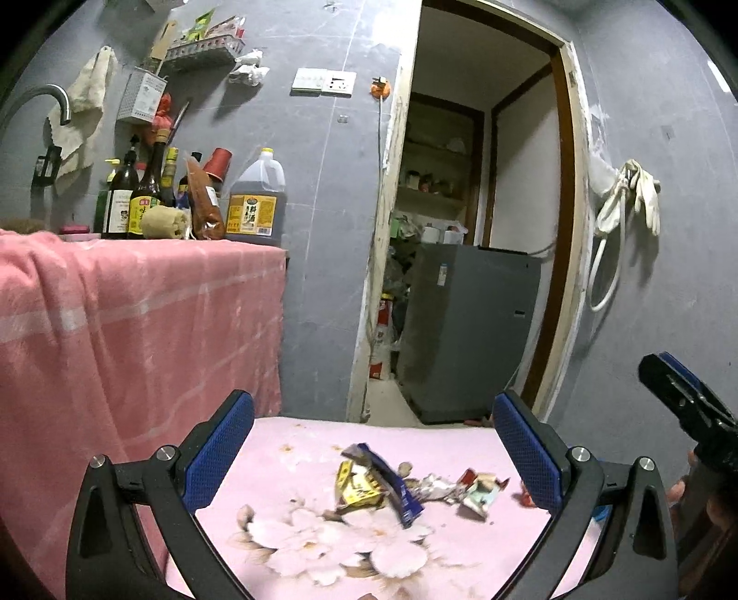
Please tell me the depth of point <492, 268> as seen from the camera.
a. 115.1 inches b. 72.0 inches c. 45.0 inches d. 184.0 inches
c
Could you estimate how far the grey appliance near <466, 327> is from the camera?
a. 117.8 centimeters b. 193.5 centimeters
a
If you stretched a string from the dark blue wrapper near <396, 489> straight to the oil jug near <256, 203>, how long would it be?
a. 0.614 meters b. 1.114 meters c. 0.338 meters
a
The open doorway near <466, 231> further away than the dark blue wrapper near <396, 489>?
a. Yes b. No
a
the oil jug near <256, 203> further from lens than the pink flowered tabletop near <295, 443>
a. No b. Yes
b
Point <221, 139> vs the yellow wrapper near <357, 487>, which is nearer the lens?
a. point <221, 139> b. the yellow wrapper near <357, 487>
b
